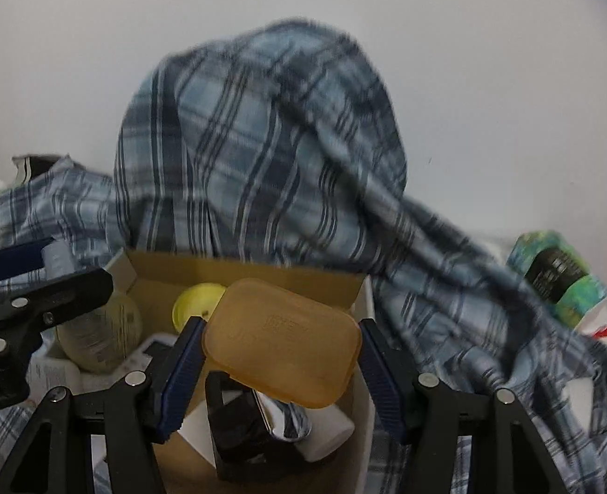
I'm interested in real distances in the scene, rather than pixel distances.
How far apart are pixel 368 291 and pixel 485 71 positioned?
0.285m

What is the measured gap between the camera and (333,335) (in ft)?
0.344

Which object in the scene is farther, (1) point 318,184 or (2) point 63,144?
(2) point 63,144

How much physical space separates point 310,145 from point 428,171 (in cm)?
20.6

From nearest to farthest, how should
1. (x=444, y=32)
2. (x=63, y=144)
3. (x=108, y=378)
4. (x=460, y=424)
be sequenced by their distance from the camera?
(x=460, y=424) < (x=108, y=378) < (x=444, y=32) < (x=63, y=144)

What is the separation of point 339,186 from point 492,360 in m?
0.176

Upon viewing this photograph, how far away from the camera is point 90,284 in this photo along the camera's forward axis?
98 millimetres

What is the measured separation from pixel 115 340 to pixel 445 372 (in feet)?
0.815

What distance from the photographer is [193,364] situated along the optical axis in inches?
3.60

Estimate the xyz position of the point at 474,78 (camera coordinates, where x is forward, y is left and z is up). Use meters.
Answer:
(0.242, -0.199, 0.189)

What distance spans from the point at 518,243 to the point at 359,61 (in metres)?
0.276

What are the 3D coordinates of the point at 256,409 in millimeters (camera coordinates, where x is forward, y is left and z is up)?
(110, 19, -71)

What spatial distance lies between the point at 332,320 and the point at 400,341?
132 millimetres

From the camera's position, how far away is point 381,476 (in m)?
0.137

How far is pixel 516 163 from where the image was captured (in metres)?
0.286

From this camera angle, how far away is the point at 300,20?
0.583 feet

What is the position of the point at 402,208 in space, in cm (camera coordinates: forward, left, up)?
(19.0, -6.9, 2.7)

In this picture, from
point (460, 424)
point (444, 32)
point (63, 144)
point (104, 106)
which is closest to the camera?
point (460, 424)

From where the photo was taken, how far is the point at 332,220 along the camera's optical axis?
21.9cm

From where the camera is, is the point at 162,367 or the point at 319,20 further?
the point at 319,20

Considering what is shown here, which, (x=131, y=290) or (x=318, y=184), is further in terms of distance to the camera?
(x=131, y=290)

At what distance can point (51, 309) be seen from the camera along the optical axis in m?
0.077

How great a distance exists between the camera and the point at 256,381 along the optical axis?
0.309ft
